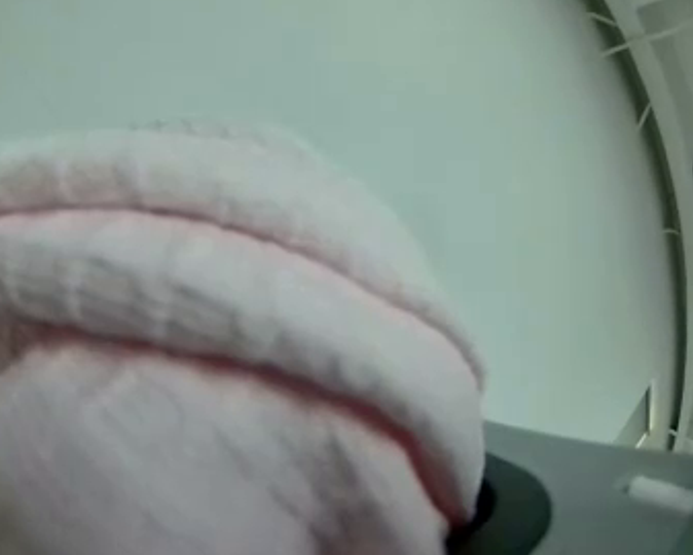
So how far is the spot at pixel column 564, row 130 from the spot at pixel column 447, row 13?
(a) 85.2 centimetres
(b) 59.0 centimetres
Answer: b
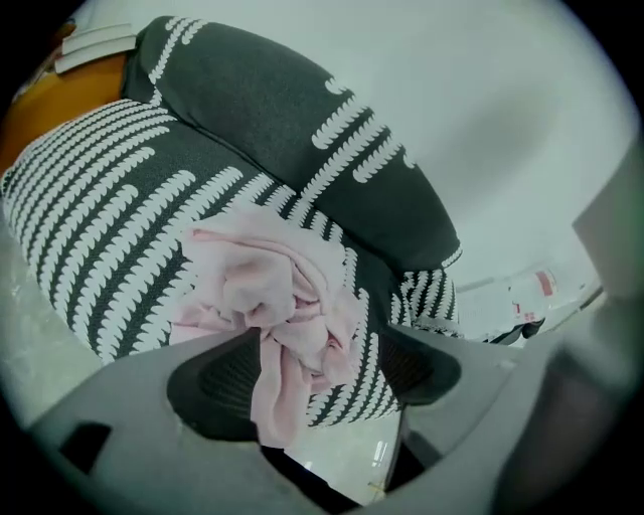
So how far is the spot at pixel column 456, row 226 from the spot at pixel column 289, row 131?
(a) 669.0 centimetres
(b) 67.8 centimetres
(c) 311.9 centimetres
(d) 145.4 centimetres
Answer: b
